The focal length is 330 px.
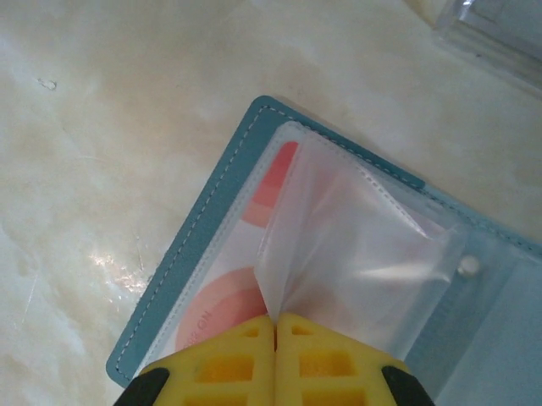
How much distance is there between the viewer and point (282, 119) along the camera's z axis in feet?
0.356

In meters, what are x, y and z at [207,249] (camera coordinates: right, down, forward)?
(-0.021, 0.014, 0.109)

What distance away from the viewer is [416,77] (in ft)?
0.348

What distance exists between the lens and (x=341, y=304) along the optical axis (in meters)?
0.101

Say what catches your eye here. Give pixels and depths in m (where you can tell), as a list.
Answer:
- red-and-white credit card [234, 284]: 0.106 m
- teal card holder [183, 255]: 0.108 m
- loose clear pocket leaf [356, 255]

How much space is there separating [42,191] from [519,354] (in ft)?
0.529

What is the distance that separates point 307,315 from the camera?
0.331 ft

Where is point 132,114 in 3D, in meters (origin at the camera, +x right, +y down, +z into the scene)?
(-0.048, -0.032, 0.115)

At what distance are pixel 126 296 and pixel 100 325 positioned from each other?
0.014 m

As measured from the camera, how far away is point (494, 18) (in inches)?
3.82

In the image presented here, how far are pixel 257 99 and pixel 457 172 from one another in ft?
0.222

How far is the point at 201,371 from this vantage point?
67mm

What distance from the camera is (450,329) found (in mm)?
98

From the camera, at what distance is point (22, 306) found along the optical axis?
0.115 metres

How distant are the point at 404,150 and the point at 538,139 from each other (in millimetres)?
40
